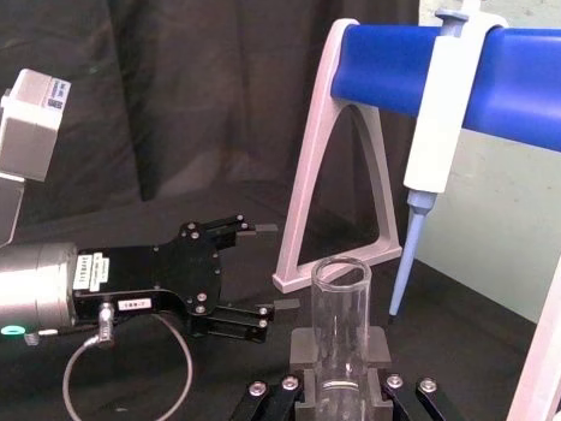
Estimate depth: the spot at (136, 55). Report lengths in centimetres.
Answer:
Around 68.7 cm
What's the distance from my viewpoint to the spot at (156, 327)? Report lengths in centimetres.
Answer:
Around 46.4 cm
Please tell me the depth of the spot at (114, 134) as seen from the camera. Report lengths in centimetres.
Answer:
Around 70.4 cm
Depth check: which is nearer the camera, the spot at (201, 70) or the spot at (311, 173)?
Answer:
The spot at (311, 173)
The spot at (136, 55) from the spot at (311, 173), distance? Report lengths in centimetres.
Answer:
Around 36.9 cm
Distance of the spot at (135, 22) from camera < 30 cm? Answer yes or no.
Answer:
No
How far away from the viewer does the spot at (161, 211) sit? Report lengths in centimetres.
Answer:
Around 73.2 cm
